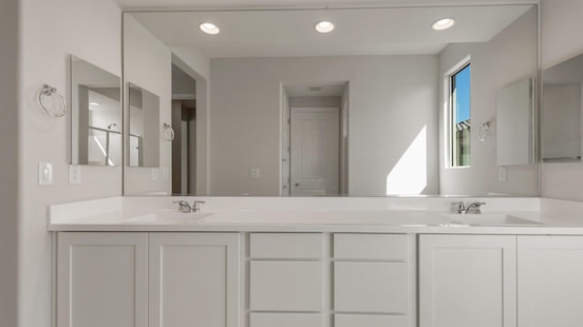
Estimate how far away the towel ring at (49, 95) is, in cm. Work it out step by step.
Edges: (52, 86), (52, 116)
True size ~ 15.1 cm
Size in pixels = 116 - 86 = 30 px
Focal length ~ 320 px
Depth = focal length * true size / size in pixels = 320 * 15.1 / 30 = 161.1 cm
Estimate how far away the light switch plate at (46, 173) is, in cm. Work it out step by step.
Edges: (45, 162), (45, 185)
True size ~ 11.4 cm
Size in pixels = 185 - 162 = 23 px
Depth = focal length * true size / size in pixels = 320 * 11.4 / 23 = 158.6 cm
